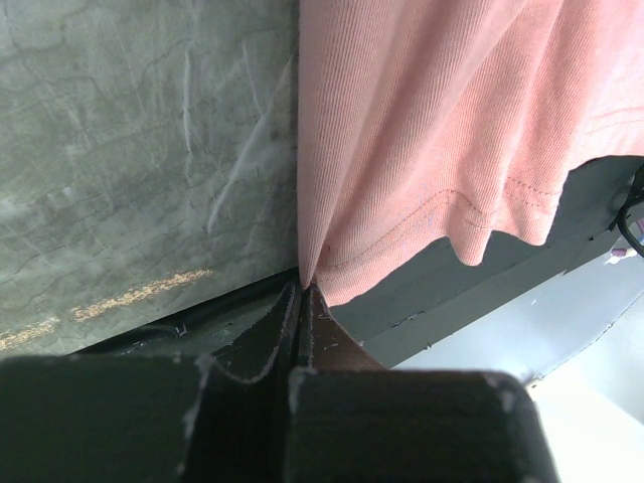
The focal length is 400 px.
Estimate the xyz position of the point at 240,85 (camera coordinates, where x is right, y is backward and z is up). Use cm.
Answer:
(-1.9, -9.3, 3.8)

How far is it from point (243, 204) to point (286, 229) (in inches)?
0.81

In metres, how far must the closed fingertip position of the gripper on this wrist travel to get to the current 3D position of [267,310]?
0.017

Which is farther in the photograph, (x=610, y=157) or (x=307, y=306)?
(x=610, y=157)

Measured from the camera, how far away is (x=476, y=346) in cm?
32.9

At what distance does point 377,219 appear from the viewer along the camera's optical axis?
138 millimetres

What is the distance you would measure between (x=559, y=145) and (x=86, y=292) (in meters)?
0.168

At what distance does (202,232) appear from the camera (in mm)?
115

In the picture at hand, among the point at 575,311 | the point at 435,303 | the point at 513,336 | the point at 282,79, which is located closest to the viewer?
the point at 282,79

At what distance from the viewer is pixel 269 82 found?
0.314ft

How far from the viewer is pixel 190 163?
9.9cm

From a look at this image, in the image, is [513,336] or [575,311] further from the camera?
[575,311]

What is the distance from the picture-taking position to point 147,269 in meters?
0.113

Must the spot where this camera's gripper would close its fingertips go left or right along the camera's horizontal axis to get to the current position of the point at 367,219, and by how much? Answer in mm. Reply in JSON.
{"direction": "right", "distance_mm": 22}

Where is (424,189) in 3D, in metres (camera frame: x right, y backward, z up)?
(0.039, -0.149, 0.021)

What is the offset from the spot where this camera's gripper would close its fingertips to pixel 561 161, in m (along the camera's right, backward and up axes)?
(0.099, 0.000, 0.049)

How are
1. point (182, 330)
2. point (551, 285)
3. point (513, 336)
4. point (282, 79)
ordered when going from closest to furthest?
point (282, 79) → point (182, 330) → point (551, 285) → point (513, 336)

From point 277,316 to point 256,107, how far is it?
55 millimetres

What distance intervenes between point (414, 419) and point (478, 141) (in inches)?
5.25

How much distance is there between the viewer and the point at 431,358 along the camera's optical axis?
0.936ft

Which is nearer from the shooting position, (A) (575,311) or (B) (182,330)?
(B) (182,330)

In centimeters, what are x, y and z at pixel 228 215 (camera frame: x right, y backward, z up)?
(-2.7, -11.6, 0.8)

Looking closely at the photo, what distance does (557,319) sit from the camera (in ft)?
1.419

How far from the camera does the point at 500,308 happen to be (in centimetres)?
29.4

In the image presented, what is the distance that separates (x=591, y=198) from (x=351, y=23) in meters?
0.228

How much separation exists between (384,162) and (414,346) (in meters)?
0.160

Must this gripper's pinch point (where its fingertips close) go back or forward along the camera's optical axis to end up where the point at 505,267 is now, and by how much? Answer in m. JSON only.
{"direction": "forward", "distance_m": 0.092}
